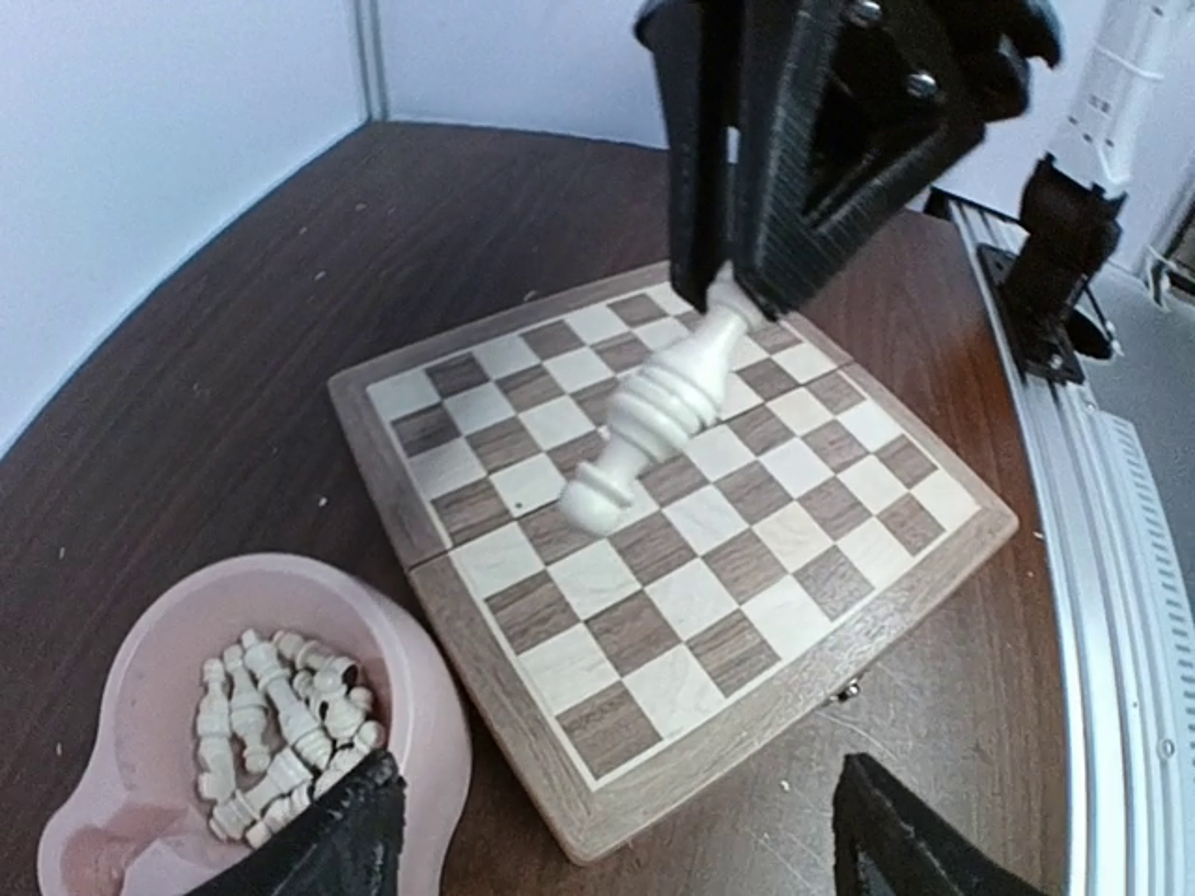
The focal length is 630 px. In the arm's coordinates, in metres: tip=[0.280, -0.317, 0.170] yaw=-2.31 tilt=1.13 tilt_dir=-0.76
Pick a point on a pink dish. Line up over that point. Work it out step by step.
Pink dish: pixel (131, 835)
Going straight down, the gripper lands at: (603, 857)
Offset right in the image: about -0.179 m
Offset up in the image: about -0.024 m (measured parallel to the ground, though from here the point appears above the landing spot)
Image right, in the arm's axes = (cos(yaw), sin(yaw)) = (cos(-2.31), sin(-2.31)) = (-0.674, -0.739)
Image up, in the arm's axes = (-sin(yaw), cos(yaw)) = (0.739, -0.674)
Move = offset right * image right + offset up * image up = -0.179 * (-0.674, -0.739) + (-0.024) * (0.739, -0.674) = (0.103, 0.148) m
Target = tip + move = (0.280, -0.317) + (0.103, 0.148) = (0.383, -0.169) m
Distance to move = sqrt(0.103^2 + 0.148^2) = 0.180 m
Lined up to begin with (within 0.02 m)? 0.180 >= 0.02, so no
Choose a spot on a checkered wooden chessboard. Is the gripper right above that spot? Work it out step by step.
Checkered wooden chessboard: pixel (632, 661)
Going straight down, the gripper lands at: (603, 857)
Offset right in the image: about 0.010 m
Offset up in the image: about 0.080 m
Image right, in the arm's axes = (cos(yaw), sin(yaw)) = (cos(-2.31), sin(-2.31)) = (-0.674, -0.739)
Image up, in the arm's axes = (-sin(yaw), cos(yaw)) = (0.739, -0.674)
Move = offset right * image right + offset up * image up = 0.010 * (-0.674, -0.739) + 0.080 * (0.739, -0.674) = (0.052, -0.061) m
Target = tip + move = (0.280, -0.317) + (0.052, -0.061) = (0.332, -0.378) m
Distance to move = sqrt(0.052^2 + (-0.061)^2) = 0.080 m
Lined up (within 0.02 m)? 0.080 >= 0.02, so no
